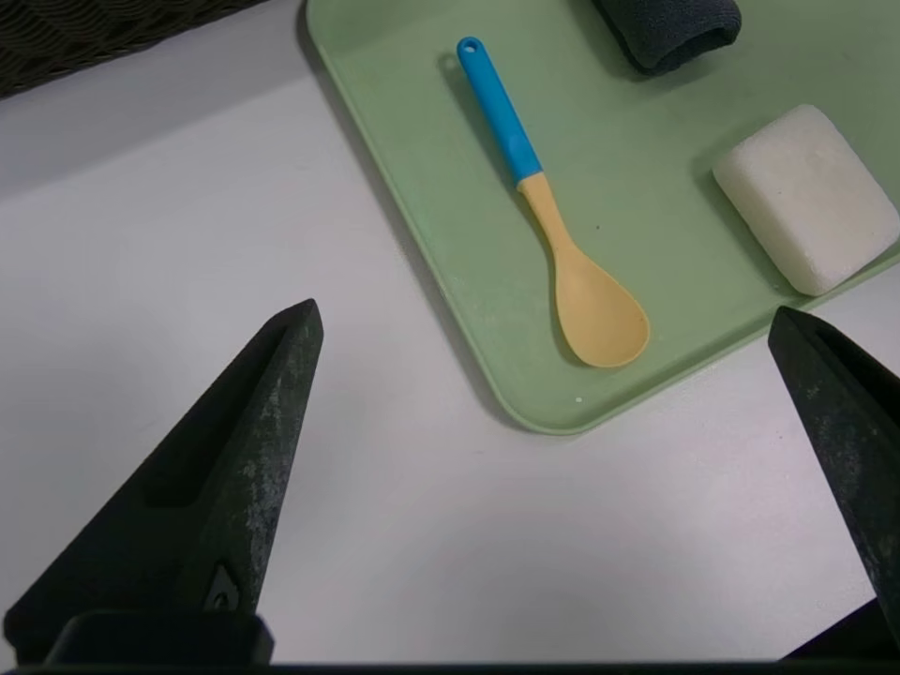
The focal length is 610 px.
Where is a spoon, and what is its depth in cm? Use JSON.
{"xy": [600, 315], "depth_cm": 29.6}
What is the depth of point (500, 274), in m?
0.30
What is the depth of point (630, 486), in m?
0.29
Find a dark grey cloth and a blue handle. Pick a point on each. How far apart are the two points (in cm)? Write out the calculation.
Dark grey cloth: at (667, 29), depth ≈ 28.9 cm
Blue handle: at (472, 52), depth ≈ 29.8 cm
Difference in the image plane ≈ 9.5 cm
Depth difference = 29.8 - 28.9 = 0.9 cm
Total distance = sqrt(difference in the image plane^2 + depth difference^2) = sqrt(9.5^2 + 0.9^2) = 9.5 cm
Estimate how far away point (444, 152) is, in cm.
30.9
